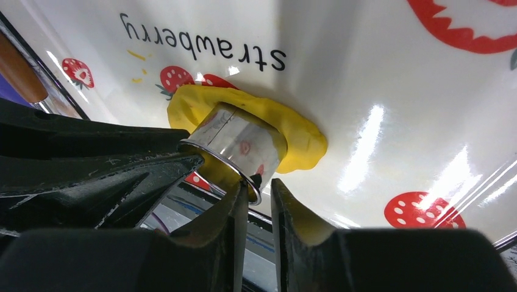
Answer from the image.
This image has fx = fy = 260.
Let me know if the rolling pin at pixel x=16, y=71 or the white strawberry tray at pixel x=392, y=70 is nearer to the fingertips. Answer in a sentence.
The white strawberry tray — that one's closer.
